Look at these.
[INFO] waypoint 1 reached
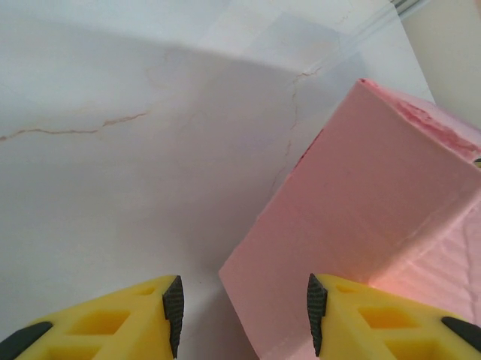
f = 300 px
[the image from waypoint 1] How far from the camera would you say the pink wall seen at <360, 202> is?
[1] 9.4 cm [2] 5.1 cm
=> 1
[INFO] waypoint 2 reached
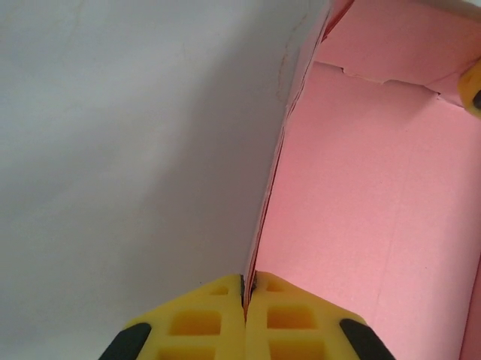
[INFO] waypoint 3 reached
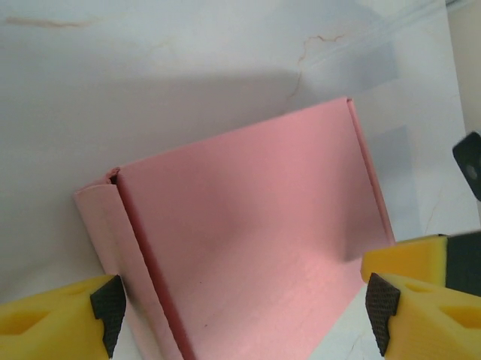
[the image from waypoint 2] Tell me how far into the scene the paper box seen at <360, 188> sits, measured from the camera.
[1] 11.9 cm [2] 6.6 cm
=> 1
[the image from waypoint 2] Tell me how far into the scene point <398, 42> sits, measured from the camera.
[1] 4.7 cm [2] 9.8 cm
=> 2
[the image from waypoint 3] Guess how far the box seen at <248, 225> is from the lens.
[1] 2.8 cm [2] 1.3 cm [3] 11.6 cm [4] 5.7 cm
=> 3
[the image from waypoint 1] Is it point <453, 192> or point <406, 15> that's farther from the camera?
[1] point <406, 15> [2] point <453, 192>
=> 1
